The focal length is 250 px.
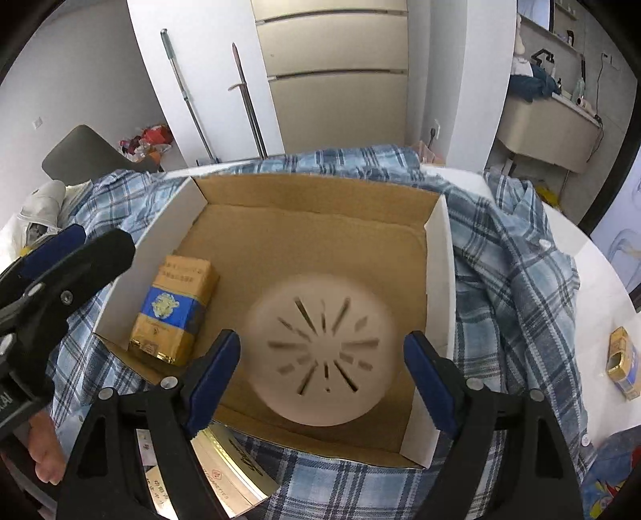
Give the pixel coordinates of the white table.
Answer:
[601, 280]

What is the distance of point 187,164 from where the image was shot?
1.608 meters

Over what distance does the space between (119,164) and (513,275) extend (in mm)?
1293

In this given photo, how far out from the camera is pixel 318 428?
0.127 m

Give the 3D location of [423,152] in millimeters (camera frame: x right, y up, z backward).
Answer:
(561, 619, -1143)

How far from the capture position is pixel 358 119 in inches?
33.34

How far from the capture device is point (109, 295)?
0.146 meters

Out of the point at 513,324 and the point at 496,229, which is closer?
the point at 513,324

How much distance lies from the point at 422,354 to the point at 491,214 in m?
0.144

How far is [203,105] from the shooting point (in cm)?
120.4

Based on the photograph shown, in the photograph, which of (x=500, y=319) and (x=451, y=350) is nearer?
(x=451, y=350)

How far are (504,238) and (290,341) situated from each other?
0.164 m

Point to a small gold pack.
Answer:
(623, 360)

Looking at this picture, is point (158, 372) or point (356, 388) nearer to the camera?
point (356, 388)

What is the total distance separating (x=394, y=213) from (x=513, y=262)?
0.346 feet

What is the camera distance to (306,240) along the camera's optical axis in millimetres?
206

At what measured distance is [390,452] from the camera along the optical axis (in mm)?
111

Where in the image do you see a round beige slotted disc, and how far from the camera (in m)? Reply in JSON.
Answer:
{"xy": [321, 348], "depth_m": 0.108}

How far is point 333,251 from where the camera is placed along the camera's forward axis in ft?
0.649

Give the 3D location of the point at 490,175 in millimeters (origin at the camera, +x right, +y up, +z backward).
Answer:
(221, 118, -245)
